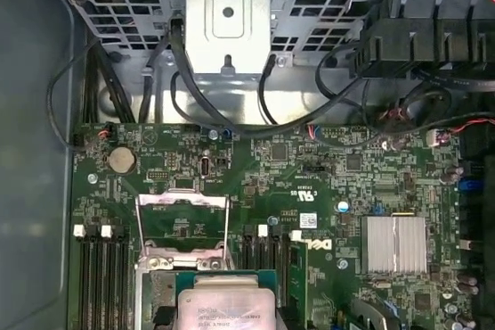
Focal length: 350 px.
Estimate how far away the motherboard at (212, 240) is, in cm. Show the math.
True size ≈ 29.2 cm
Edge pixels: (73, 231), (460, 257)
Apparent size = √((460 - 73)² + (257 - 231)²) = 388 px
Depth = focal length · true size / apparent size = 350 · 29.2 / 388 = 26.3 cm
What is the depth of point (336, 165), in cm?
27.5
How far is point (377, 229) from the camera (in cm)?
26.1
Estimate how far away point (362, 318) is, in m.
0.233
